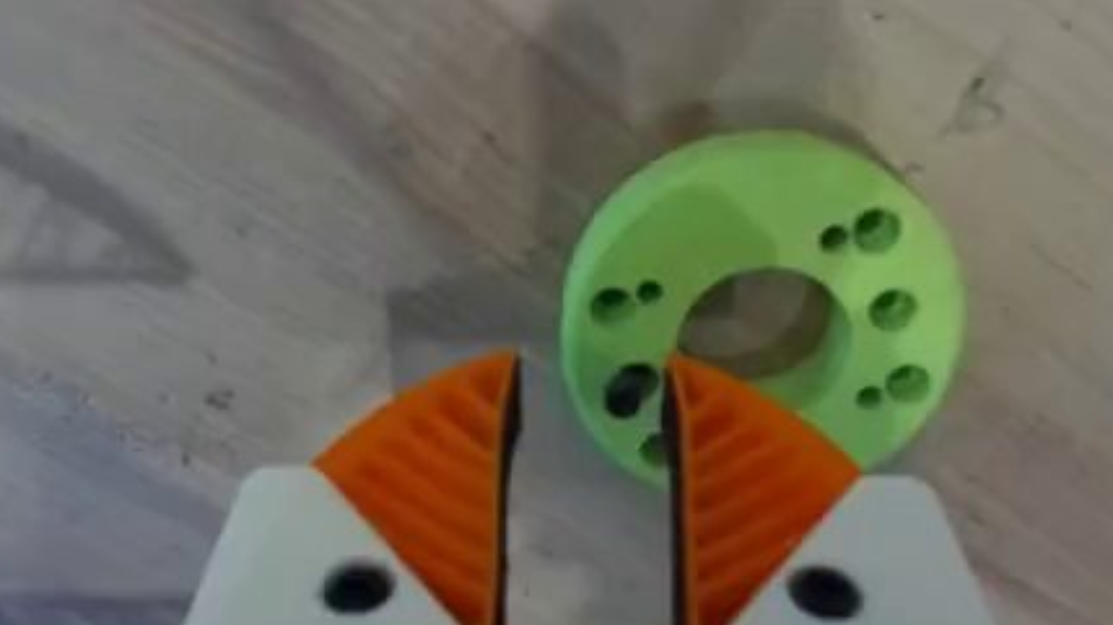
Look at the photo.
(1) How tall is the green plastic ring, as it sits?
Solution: 23 mm
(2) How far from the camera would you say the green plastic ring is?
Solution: 194 mm
